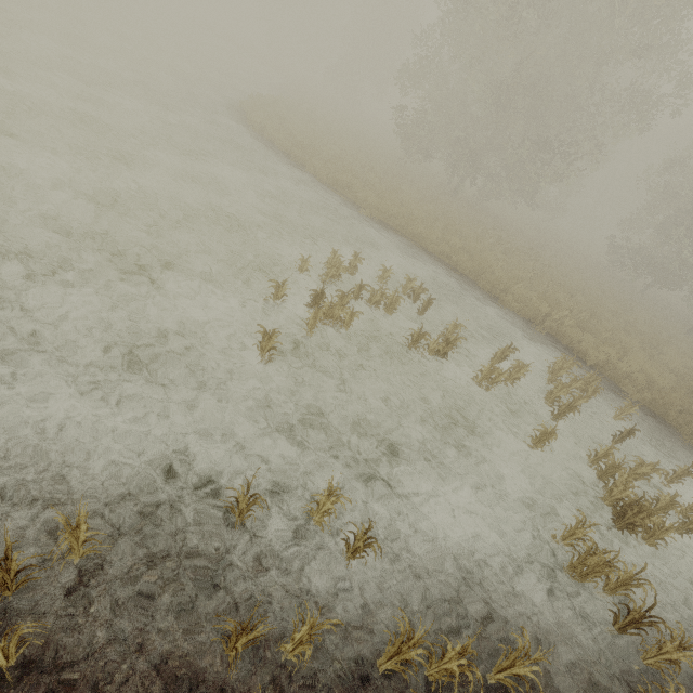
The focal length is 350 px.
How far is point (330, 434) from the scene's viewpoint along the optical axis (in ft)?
17.2

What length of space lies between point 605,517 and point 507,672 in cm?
447

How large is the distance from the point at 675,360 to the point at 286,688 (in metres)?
18.8

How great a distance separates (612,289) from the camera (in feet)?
71.2

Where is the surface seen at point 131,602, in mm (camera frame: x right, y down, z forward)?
(-1788, 2131, 2883)

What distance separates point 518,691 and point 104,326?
6679mm

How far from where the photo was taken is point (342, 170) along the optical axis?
1539 cm

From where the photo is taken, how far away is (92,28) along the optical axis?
20.0 metres

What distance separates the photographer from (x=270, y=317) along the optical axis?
22.5 feet

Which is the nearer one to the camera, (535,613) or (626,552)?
(535,613)

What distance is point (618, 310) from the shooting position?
17.6 meters

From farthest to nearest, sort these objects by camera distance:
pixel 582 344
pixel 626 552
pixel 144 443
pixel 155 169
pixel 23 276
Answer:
pixel 582 344
pixel 155 169
pixel 626 552
pixel 23 276
pixel 144 443

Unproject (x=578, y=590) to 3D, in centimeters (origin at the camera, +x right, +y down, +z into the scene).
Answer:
(326, 343, 487)

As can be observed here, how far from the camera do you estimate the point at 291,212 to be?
36.8ft

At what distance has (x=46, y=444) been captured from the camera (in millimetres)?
3553

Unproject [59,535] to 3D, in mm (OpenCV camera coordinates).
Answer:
(-2512, 1651, 3027)

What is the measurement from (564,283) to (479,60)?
12289 mm

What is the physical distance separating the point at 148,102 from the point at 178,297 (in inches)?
490

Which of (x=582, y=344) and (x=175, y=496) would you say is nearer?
(x=175, y=496)

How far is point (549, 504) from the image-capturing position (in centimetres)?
605

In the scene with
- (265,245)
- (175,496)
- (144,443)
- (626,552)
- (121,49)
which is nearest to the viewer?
(175,496)

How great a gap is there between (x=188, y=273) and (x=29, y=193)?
11.1ft

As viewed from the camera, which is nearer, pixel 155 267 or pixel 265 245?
pixel 155 267
